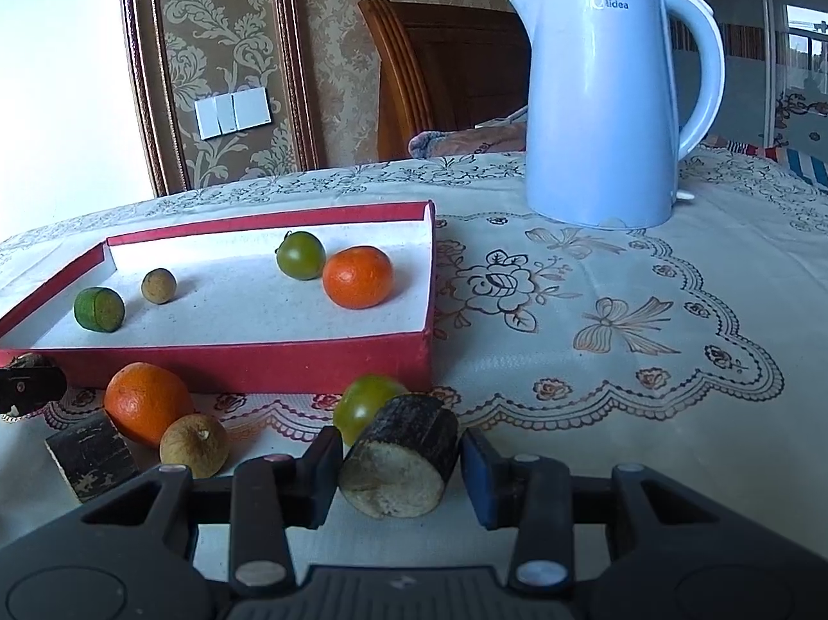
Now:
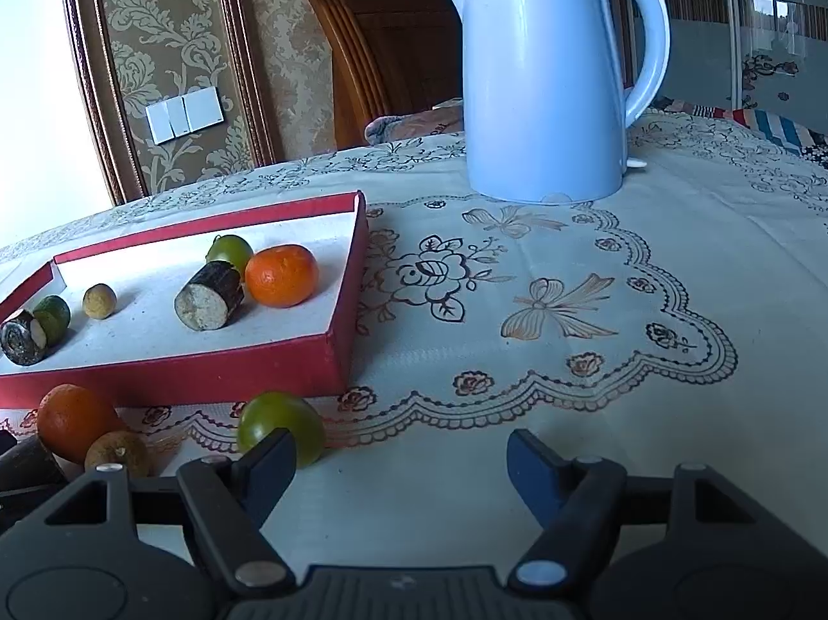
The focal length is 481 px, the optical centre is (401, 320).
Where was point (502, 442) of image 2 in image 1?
[585, 444]
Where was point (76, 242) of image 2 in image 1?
[125, 226]
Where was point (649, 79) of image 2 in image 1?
[703, 115]
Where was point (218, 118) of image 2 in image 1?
[265, 119]
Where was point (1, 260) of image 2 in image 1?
[40, 239]
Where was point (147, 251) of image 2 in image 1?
[207, 241]
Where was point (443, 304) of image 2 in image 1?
[515, 315]
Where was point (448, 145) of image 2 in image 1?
[501, 164]
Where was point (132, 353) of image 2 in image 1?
[197, 340]
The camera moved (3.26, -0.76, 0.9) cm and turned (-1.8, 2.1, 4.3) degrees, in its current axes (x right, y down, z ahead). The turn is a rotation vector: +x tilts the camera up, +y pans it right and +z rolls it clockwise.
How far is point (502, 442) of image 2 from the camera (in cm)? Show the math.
Same point in image 1: (585, 444)
Lens distortion: too large to triangulate
Estimated depth ≈ 17.7 cm
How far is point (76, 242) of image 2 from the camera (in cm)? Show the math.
Same point in image 1: (125, 226)
Lens distortion: too large to triangulate
Estimated depth ≈ 52.2 cm
